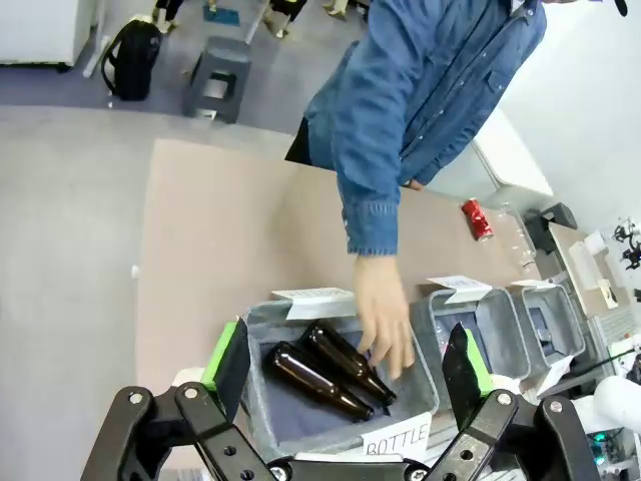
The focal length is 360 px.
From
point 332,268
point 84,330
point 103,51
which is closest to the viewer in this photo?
point 332,268

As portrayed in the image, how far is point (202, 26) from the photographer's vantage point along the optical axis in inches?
98.94

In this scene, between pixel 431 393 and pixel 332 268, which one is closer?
pixel 431 393

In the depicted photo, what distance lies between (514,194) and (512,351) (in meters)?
1.10

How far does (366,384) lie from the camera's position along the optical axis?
560mm

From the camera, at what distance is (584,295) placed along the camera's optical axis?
5.274ft

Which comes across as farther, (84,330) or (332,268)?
(84,330)

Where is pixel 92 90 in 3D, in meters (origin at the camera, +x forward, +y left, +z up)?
(1.710, 1.346, 0.914)

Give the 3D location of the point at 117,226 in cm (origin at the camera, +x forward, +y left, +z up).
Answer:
(142.4, 89.1, 8.2)

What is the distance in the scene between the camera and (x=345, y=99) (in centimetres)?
53.1

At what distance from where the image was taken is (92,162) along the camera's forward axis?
1508 mm

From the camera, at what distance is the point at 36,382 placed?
0.96 m

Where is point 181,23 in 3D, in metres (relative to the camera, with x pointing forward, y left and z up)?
(2.427, 1.134, 1.810)

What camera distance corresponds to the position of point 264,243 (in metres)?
0.67

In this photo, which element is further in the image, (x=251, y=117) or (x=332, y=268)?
(x=251, y=117)

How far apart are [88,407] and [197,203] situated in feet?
3.20

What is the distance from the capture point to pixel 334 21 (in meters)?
3.70

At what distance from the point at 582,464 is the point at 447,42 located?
0.71 m

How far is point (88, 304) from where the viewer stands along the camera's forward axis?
1.21m

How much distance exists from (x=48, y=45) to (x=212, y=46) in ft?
3.45

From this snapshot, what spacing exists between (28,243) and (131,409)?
1.61 m

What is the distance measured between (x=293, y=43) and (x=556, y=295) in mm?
3015

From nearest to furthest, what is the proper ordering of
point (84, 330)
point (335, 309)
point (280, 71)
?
point (335, 309) < point (84, 330) < point (280, 71)
